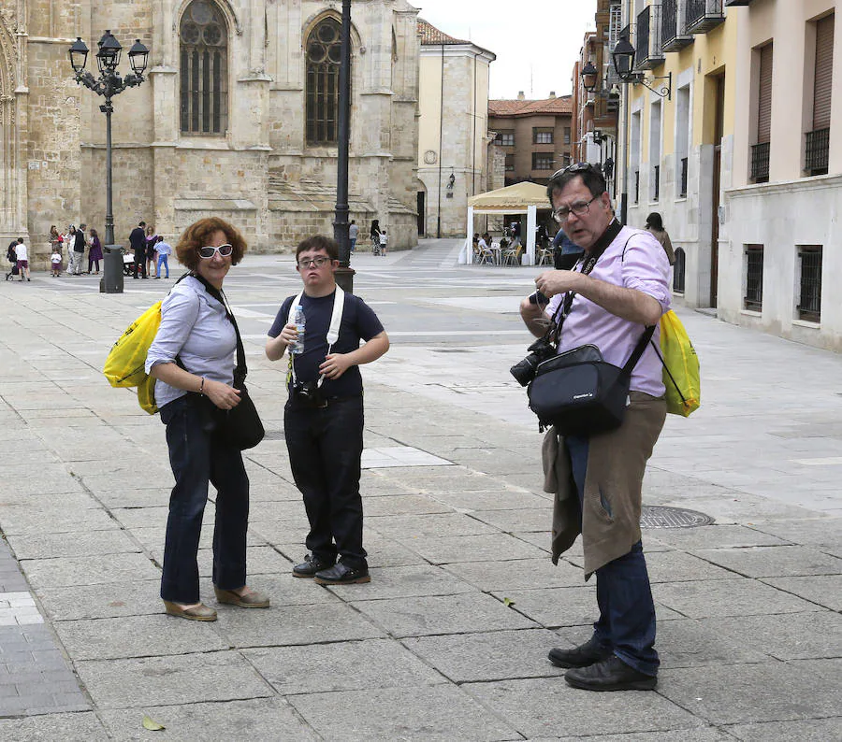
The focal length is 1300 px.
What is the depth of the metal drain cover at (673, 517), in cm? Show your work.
Endpoints: (641, 520), (714, 519)
Actual size ≈ 39.5 cm
Size in pixels = √((714 - 641)² + (520 - 519)²) = 73 px
Depth = focal length · actual size / size in pixels = 1300 · 39.5 / 73 = 703.4 cm
